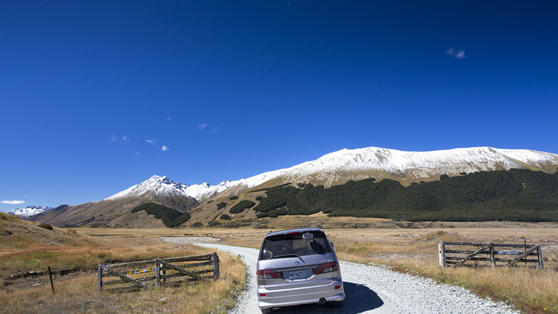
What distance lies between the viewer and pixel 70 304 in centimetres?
965

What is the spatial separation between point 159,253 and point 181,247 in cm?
1643

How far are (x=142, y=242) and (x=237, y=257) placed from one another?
1581 inches

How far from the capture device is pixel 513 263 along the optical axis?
1332cm

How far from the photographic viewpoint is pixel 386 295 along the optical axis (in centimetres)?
945

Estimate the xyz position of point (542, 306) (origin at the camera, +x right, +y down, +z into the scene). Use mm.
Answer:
(6454, 3652, 6699)

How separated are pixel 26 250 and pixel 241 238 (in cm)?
5137

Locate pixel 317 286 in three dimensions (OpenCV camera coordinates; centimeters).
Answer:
(105, 349, 738)

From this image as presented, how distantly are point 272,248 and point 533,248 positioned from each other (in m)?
13.8

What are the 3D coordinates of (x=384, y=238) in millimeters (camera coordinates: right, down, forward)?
(19885, 15404, 51688)

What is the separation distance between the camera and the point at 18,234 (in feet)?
98.9

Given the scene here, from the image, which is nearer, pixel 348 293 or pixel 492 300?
pixel 492 300

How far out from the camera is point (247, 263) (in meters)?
23.2

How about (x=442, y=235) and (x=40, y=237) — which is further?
(x=442, y=235)

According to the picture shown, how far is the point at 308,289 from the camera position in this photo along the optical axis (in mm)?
7336

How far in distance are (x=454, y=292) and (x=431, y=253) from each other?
18250 mm

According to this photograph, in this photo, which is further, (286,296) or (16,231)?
(16,231)

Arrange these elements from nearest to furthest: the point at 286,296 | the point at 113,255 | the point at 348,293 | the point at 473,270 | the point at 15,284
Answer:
the point at 286,296 < the point at 348,293 < the point at 473,270 < the point at 15,284 < the point at 113,255

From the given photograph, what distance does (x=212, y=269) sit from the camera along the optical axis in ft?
47.1

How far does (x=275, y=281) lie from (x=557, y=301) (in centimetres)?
689

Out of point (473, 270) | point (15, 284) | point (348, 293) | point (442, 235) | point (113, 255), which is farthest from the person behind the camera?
point (442, 235)

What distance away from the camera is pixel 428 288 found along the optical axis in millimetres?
10172

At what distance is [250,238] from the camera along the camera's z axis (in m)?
70.0
